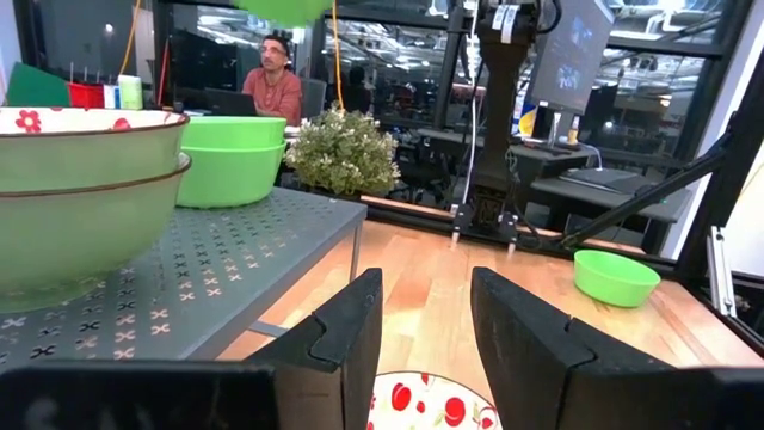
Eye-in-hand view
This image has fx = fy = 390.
Q: How far is it from the fingertips to the speckled bowl @ [432, 401]?
A: 181 millimeters
